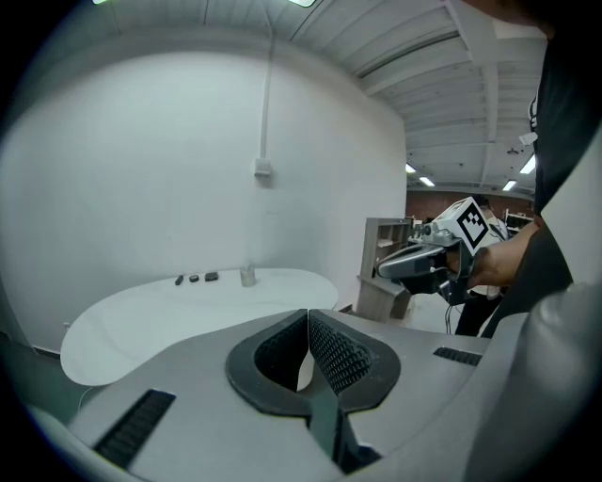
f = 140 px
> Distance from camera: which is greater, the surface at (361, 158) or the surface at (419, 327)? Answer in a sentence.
Of the surface at (361, 158) and the surface at (419, 327), the one with the larger depth is the surface at (419, 327).
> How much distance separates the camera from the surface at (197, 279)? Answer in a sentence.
The depth of the surface at (197, 279) is 24.5 inches.
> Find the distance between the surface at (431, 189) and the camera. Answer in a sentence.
The depth of the surface at (431, 189) is 156.3 inches.
